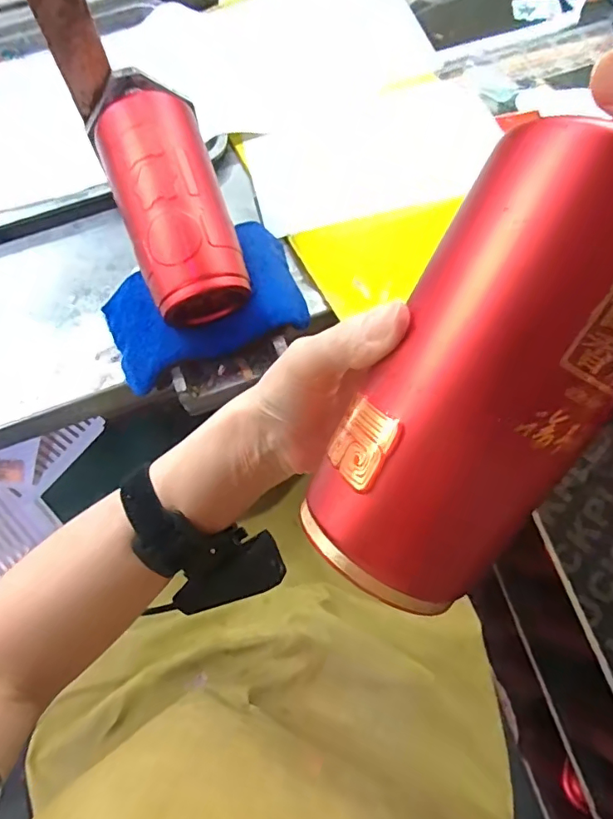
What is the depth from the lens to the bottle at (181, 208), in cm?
40.1
